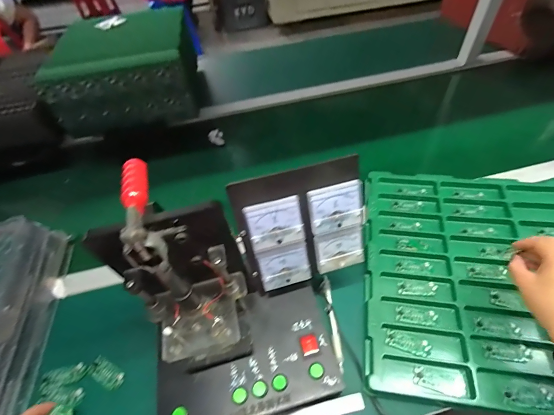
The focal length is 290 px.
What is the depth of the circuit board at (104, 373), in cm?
41.4
